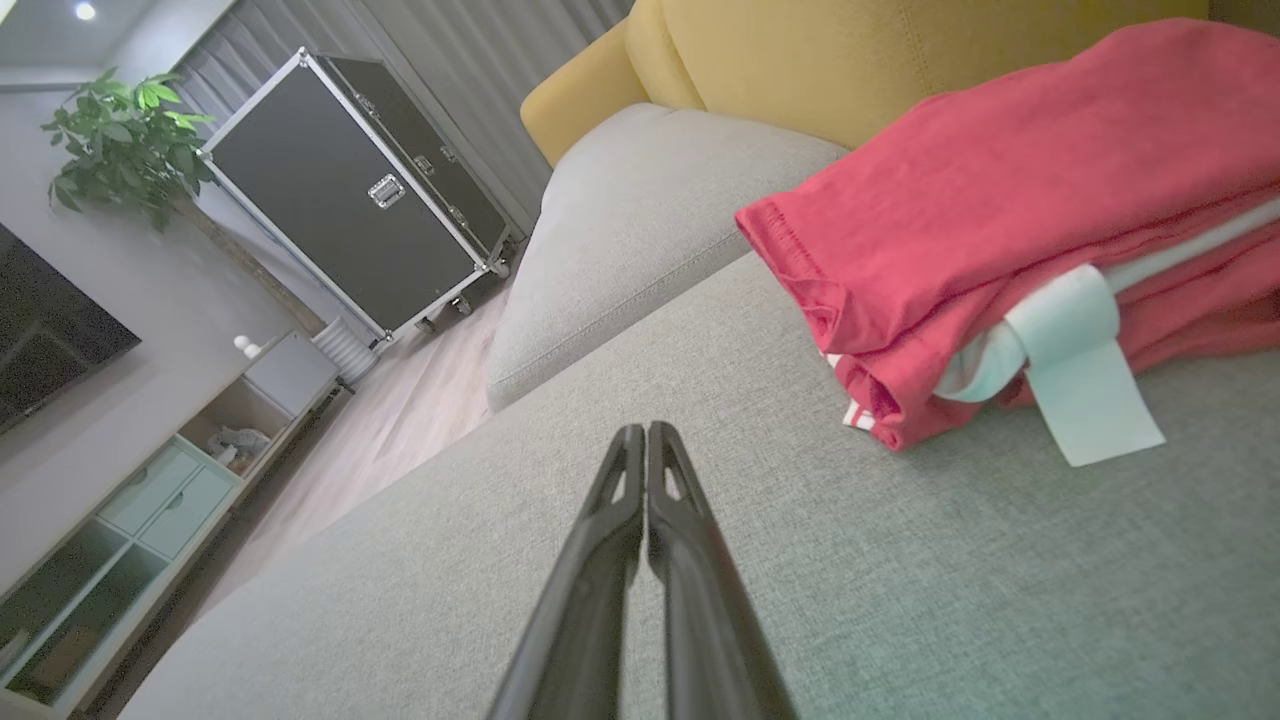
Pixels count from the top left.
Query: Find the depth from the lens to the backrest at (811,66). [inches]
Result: Around 23.4 inches.
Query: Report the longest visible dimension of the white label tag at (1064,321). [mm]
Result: About 55 millimetres, I think.
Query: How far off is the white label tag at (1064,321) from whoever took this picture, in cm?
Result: It's 13.6 centimetres away.
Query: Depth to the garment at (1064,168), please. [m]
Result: I'd say 0.152 metres.
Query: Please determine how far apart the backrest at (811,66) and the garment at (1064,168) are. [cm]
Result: Somewhere around 56.1 centimetres.
